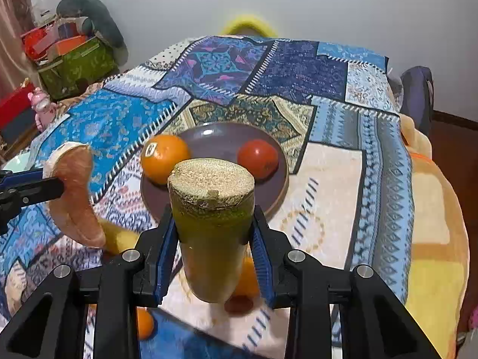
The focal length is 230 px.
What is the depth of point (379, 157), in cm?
27.6
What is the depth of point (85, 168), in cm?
18.0
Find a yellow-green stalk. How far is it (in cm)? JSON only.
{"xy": [212, 226], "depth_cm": 9.1}
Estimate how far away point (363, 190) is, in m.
0.254
